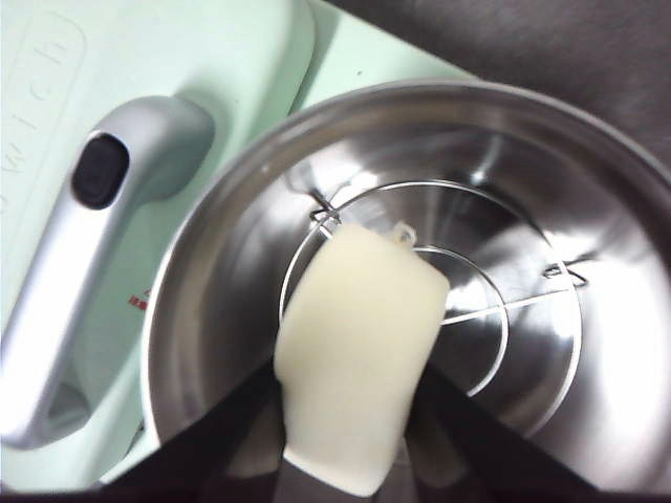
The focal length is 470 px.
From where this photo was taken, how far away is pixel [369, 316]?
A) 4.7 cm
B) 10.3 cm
B
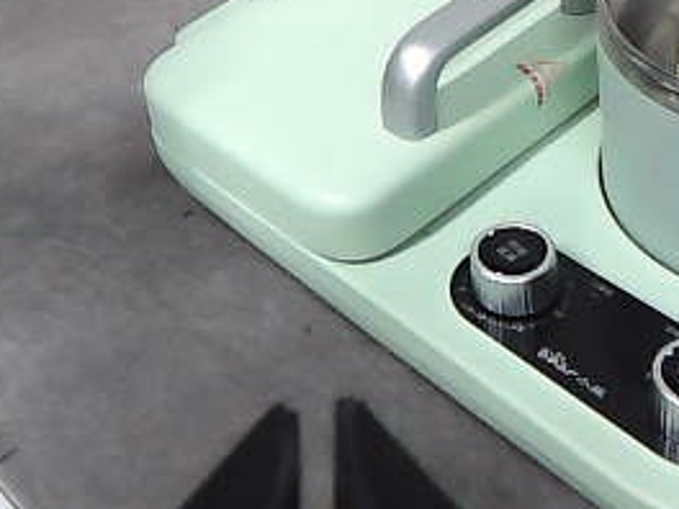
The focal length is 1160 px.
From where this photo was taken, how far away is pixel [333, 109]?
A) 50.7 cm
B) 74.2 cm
A
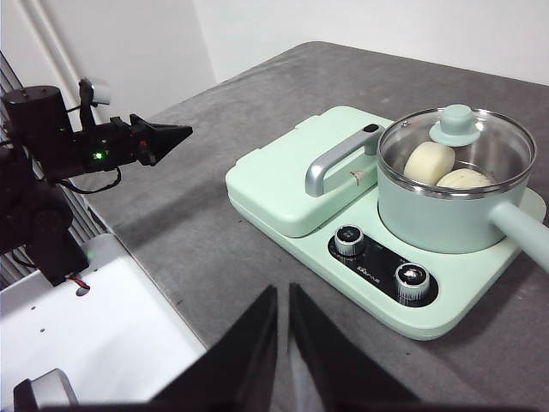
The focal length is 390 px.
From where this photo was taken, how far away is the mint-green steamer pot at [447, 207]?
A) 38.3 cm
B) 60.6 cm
A
